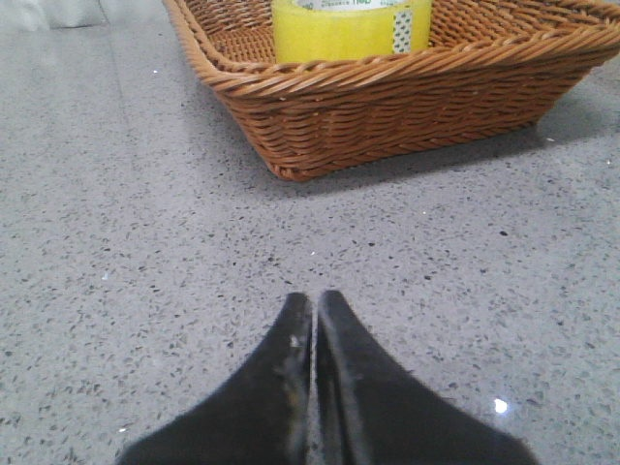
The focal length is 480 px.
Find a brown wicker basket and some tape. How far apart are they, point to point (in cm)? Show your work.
Brown wicker basket: at (500, 60), depth ~ 21.9 cm
Tape: at (313, 29), depth ~ 29.8 cm
Offset across the image ~ 9.6 cm
Depth offset = 29.8 - 21.9 = 7.9 cm
Straight-line distance = sqrt(offset across the image**2 + depth offset**2) = sqrt(9.6**2 + 7.9**2) = 12.4 cm
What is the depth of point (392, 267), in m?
0.199
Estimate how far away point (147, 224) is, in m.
0.232
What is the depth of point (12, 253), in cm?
21.9
